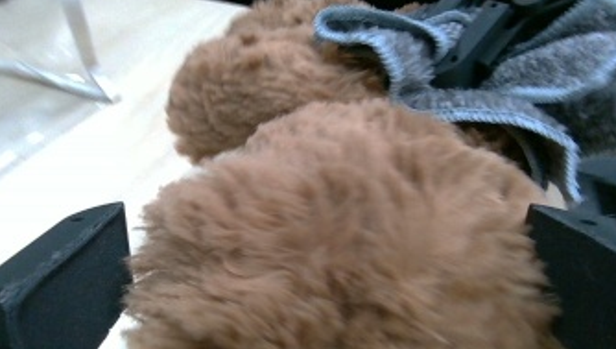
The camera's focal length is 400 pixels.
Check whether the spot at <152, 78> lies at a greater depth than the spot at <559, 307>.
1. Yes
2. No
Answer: 1.
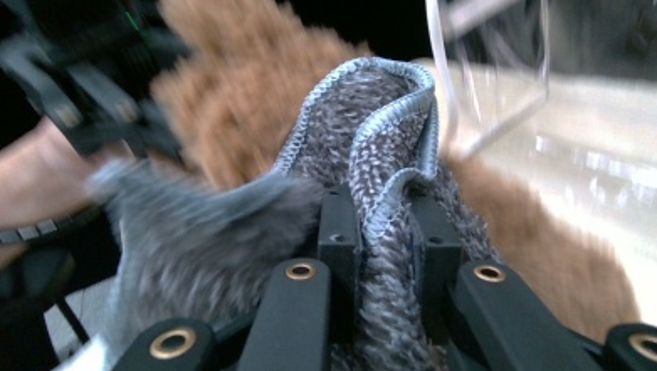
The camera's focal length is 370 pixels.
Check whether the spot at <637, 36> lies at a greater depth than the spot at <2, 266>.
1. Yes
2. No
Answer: 1.
